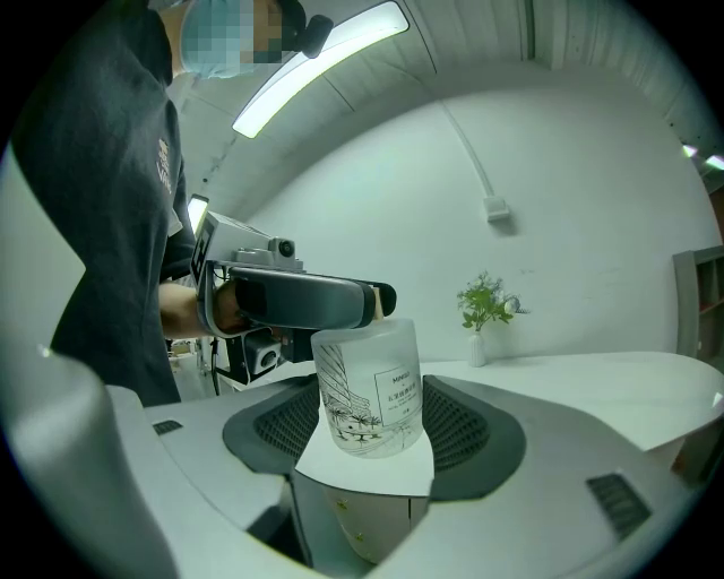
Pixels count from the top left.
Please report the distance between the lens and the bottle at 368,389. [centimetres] 9.0 centimetres
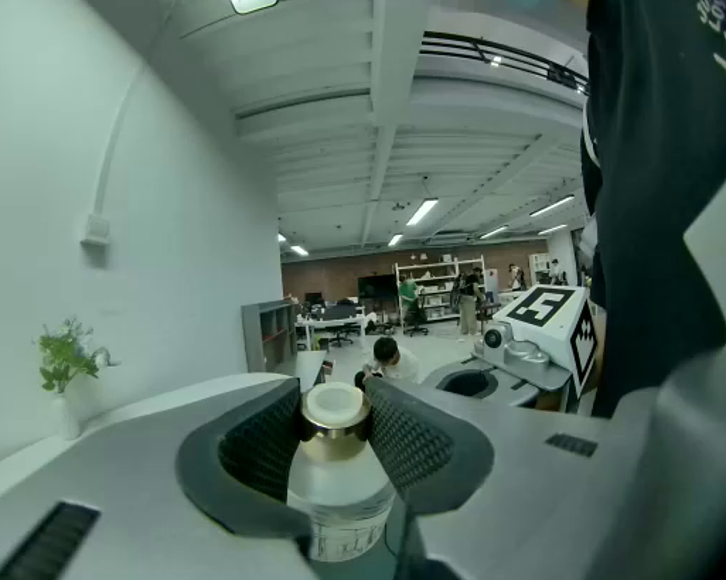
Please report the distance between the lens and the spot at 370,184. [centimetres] 306.8 centimetres
